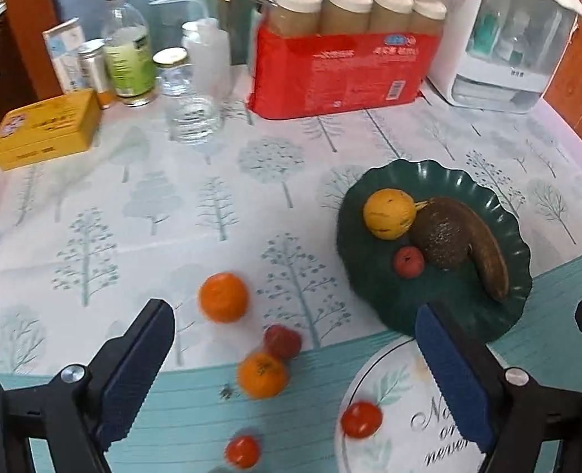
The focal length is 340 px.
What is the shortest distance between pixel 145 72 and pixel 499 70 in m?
0.569

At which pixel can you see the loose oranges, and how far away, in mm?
(261,373), 260 mm

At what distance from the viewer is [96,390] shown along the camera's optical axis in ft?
0.220

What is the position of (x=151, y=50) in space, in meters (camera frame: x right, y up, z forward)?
(-0.230, 0.301, 0.468)

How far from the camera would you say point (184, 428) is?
0.257 m

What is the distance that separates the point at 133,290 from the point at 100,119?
31.6 cm

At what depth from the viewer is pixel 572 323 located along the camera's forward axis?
319 millimetres

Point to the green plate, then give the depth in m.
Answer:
[487, 314], 0.316 m

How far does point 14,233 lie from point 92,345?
0.677ft

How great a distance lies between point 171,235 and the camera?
363 mm

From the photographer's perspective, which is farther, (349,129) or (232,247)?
(349,129)

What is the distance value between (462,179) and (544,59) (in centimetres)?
34.4

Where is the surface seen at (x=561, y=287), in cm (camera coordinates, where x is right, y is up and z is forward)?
(35.7, -7.5, 34.8)

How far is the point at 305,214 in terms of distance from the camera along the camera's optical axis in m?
0.388

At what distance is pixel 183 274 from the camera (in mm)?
338

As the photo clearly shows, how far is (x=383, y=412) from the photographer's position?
275 mm

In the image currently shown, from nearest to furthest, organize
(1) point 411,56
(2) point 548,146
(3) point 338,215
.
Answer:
(3) point 338,215 < (1) point 411,56 < (2) point 548,146

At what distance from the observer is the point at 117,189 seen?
0.392m

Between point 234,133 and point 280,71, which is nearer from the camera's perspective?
point 280,71
